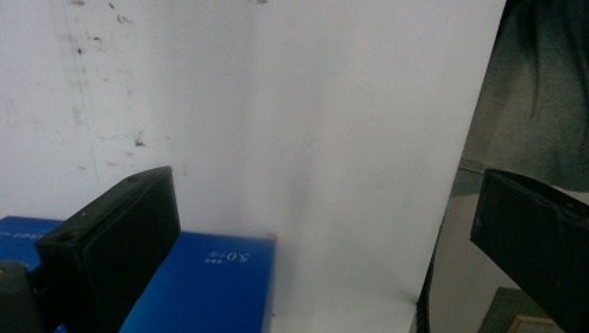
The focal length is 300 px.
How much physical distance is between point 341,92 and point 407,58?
2.04 inches

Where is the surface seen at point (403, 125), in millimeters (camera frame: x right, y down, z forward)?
(83, -32, 230)

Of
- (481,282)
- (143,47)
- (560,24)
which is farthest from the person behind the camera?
(481,282)

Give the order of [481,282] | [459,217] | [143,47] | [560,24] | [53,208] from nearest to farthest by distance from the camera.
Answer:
[143,47] < [53,208] < [560,24] < [459,217] < [481,282]

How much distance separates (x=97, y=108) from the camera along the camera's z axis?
0.23 metres

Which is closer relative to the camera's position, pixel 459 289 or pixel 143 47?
pixel 143 47

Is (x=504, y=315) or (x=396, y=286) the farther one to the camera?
(x=504, y=315)

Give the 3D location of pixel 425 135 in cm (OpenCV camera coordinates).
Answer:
(10.1, -2.4, 23.3)

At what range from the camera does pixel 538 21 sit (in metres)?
0.33

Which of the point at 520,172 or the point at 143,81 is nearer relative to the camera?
the point at 143,81

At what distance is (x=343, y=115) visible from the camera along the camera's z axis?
22.9 cm

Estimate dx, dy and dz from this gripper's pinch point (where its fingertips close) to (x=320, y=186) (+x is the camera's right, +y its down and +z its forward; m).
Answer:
(0.011, 0.009, 0.137)

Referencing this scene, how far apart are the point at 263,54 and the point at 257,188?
0.345 ft

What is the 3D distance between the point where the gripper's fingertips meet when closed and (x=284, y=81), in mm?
130

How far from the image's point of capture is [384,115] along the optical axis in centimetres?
22.8

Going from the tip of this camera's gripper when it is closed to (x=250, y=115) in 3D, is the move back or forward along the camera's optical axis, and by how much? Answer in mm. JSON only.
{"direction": "forward", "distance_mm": 118}

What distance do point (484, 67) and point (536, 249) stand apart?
186 mm

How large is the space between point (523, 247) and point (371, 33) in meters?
0.17

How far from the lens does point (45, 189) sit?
0.26 metres

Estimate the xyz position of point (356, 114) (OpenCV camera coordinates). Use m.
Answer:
(0.046, -0.040, 0.229)

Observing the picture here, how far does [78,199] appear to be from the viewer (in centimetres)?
26.2

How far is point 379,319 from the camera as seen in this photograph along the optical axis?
0.30 m

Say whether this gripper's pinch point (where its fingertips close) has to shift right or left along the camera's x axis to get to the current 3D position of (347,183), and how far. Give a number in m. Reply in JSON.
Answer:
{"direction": "right", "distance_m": 0.034}

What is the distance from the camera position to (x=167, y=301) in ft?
0.66

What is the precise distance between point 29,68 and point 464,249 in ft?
3.76

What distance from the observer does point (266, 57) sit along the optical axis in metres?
0.22

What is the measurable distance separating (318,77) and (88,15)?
0.549 ft
